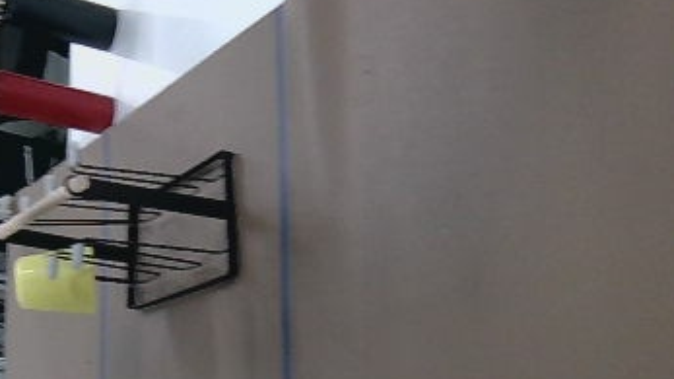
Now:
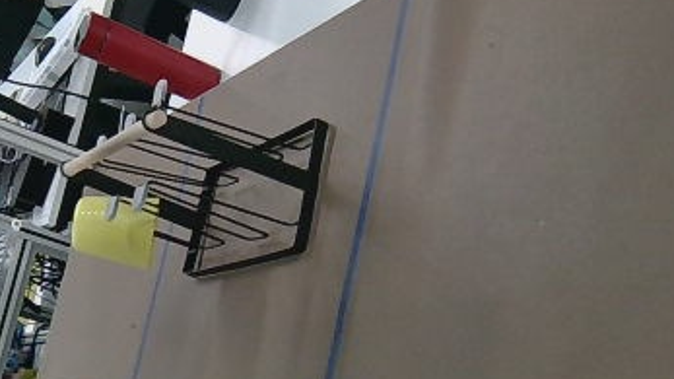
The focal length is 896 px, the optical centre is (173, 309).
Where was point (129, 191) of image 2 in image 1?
[63, 246]
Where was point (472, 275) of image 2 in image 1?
[394, 283]
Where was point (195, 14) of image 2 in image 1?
[74, 47]
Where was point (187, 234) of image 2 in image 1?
[123, 272]
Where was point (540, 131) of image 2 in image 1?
[426, 148]
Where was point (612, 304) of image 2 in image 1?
[517, 297]
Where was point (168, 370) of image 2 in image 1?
out of view
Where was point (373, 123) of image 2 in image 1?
[276, 150]
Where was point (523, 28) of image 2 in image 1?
[392, 54]
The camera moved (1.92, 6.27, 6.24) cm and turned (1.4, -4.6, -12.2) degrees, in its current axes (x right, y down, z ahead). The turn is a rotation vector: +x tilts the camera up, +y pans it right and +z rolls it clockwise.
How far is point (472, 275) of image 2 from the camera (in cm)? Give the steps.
Same point in image 1: (394, 283)
Lens distortion: small
Without the rotation = (394, 283) rotated by (-1.4, 4.6, 12.2) degrees = (470, 361)
Disparity in y = 361 - 275 = 86 px
Pixels from centre = 361 - 309 = 52 px
Depth = (focal length * move down - pixels from centre * move ahead) / disparity = (896 * 6.27 - 52 * 6.24) / 86 = (5617.92 - 324.48) / 86 = 5293.44 / 86 = 61.6 cm
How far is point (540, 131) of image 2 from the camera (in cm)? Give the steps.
Same point in image 1: (426, 148)
Lens distortion: small
Without the rotation = (426, 148) rotated by (-1.4, 4.6, 12.2) degrees = (531, 232)
Disparity in y = 232 - 131 = 101 px
Pixels from centre = 232 - 309 = -77 px
Depth = (focal length * move down - pixels from centre * move ahead) / disparity = (896 * 6.27 - (-77) * 6.24) / 101 = (5617.92 - (-480.48)) / 101 = 6098.4 / 101 = 60.4 cm
